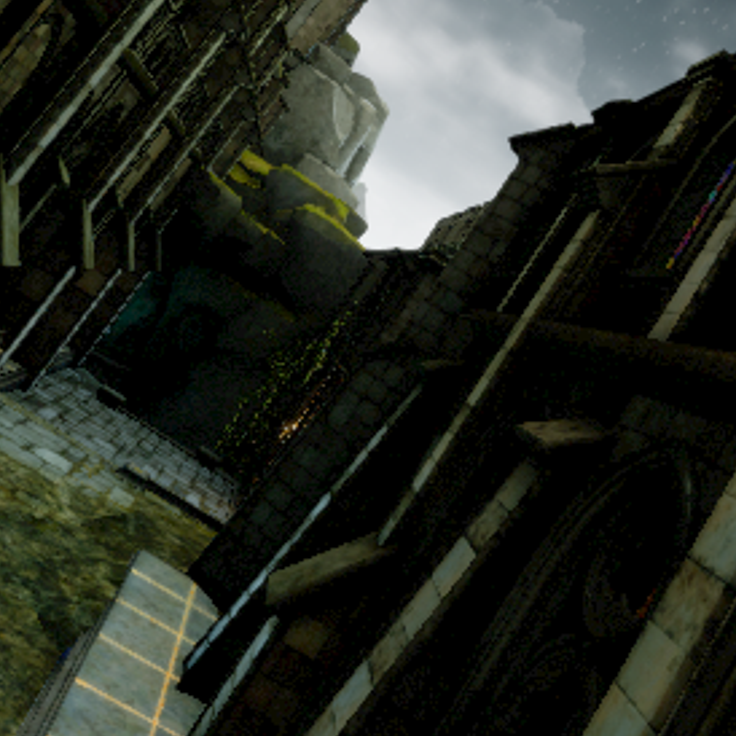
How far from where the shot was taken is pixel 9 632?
10.6m

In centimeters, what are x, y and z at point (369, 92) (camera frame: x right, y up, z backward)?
(21, 1855, -5582)

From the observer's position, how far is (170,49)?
785 inches

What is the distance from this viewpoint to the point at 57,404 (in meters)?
27.8

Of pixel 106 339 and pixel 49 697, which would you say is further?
pixel 106 339

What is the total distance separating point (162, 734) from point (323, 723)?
4042 millimetres

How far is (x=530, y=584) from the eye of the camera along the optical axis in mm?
5878

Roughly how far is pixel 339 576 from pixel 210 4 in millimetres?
16435

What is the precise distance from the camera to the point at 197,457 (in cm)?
3158

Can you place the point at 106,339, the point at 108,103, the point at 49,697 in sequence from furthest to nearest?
the point at 106,339
the point at 108,103
the point at 49,697

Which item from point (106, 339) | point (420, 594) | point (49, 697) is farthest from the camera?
point (106, 339)

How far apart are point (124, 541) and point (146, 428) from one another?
17.5 meters

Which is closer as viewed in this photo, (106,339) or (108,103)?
(108,103)

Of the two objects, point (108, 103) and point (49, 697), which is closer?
point (49, 697)

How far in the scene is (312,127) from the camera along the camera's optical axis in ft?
152

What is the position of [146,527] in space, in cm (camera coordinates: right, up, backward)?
(-355, -250, -1558)

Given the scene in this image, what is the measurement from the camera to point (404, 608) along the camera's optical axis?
6596 millimetres

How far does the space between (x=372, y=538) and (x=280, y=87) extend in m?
32.8

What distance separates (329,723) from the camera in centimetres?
637

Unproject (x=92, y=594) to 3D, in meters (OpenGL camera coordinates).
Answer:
(-3.39, -2.76, -12.17)

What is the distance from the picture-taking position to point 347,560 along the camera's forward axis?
8.73 metres

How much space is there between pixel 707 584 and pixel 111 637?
873 cm

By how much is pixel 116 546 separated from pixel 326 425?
3531 millimetres
